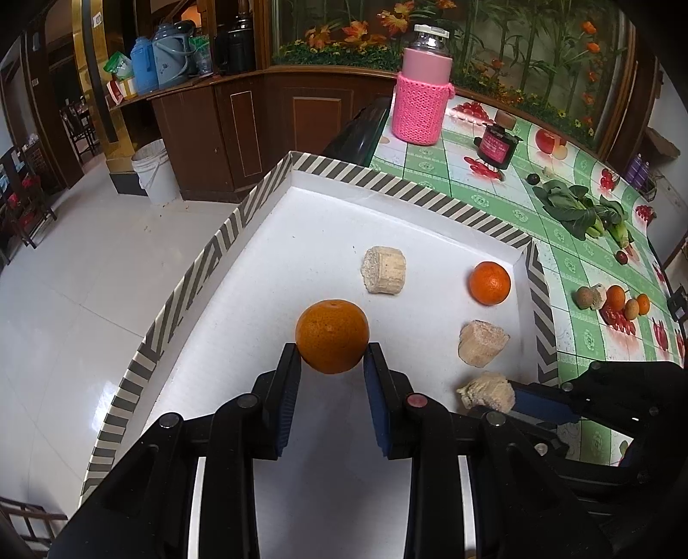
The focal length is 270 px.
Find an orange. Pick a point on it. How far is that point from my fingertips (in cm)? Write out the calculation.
Where the fingertips would meet: at (331, 351), depth ~ 13.1 cm
Orange: at (332, 335), depth ~ 10.6 cm
Ahead = object depth - fingertip depth = 10.6 - 13.1 = -2.5 cm
Right of the fingertips ~ 0.1 cm
Down from the fingertips ~ -1.3 cm
Total distance = sqrt(ahead**2 + right**2 + down**2) = sqrt((-2.5)**2 + 0.1**2 + (-1.3)**2) = 2.8 cm
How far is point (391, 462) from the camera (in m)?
0.112
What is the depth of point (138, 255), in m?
1.153
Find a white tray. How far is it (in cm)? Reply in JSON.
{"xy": [326, 224], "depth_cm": 20.1}
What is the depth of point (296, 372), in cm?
10.6
